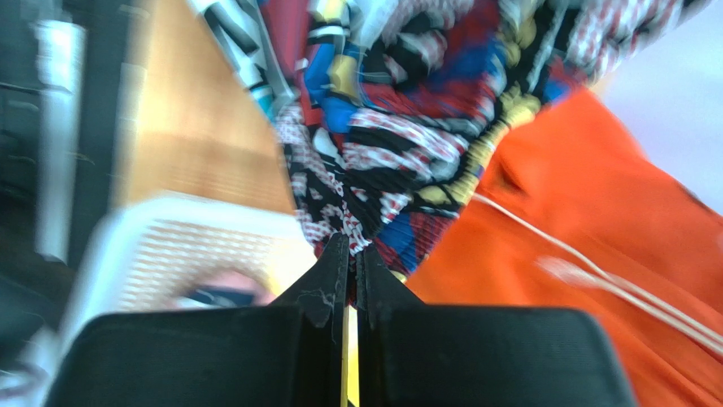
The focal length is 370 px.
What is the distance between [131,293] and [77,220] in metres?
0.094

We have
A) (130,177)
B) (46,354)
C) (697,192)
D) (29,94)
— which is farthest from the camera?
(697,192)

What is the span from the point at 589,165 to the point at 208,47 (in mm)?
542

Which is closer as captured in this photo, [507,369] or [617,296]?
[507,369]

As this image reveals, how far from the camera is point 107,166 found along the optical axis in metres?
0.315

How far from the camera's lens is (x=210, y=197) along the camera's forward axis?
0.379 m

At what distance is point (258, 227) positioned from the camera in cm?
42.3

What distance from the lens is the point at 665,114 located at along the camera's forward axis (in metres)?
0.560

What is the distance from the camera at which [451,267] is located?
35.3cm

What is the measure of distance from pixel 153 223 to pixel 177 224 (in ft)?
0.071

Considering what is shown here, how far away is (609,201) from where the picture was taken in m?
0.504

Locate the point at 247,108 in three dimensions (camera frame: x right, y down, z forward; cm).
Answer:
(-10.8, -9.2, 35.8)

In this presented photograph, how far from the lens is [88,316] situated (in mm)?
358

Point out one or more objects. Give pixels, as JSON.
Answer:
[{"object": "print fabric", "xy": [407, 126]}]

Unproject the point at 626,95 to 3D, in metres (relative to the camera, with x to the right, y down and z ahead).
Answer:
(0.450, -0.178, 0.602)

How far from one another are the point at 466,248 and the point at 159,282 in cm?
32.6

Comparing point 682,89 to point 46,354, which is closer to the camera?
point 46,354

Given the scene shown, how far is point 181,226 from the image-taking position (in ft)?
1.218
